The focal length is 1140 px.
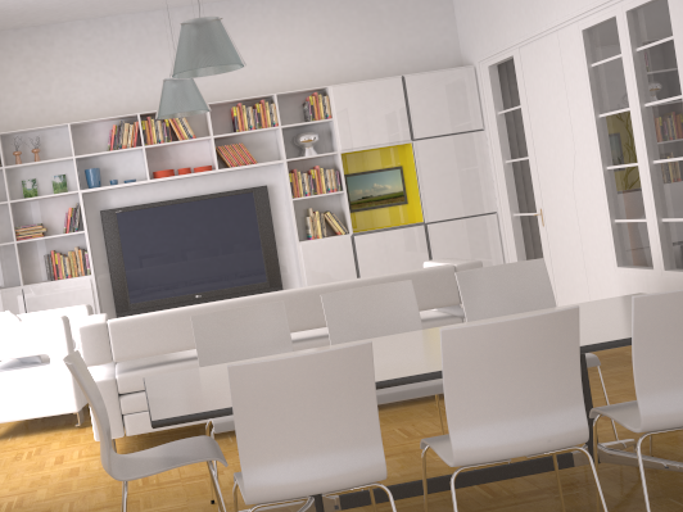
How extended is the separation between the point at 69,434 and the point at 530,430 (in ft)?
16.5

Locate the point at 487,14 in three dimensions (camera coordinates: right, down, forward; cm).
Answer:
(137, -227, 1081)

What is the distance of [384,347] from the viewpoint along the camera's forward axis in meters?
4.99

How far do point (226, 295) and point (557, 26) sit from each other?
411 centimetres

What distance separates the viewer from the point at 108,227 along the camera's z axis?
10.9m

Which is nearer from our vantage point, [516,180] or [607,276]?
[607,276]

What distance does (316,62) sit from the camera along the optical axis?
11449mm

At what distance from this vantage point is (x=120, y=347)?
7000mm

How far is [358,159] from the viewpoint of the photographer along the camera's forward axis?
1147 centimetres

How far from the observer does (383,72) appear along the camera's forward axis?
11585mm

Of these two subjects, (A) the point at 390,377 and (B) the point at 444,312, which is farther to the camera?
(B) the point at 444,312

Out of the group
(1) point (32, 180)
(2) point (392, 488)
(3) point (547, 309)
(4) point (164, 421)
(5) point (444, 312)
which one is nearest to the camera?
(4) point (164, 421)

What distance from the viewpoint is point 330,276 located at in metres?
11.1

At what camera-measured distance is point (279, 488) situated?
3690 millimetres

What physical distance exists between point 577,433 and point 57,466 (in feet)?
13.5

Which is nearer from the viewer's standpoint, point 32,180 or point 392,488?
point 392,488

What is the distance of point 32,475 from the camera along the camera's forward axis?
6858 millimetres

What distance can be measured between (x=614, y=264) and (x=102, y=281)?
4.86 m

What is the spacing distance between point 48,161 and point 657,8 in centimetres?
569

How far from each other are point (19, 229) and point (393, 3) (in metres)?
4.37

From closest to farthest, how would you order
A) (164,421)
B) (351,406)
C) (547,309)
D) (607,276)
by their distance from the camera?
(351,406) → (164,421) → (547,309) → (607,276)

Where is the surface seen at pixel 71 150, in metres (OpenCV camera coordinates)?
(-2.63, -1.03, 10.91)

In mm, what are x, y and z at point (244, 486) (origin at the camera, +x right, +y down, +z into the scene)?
(-315, 748, 3691)
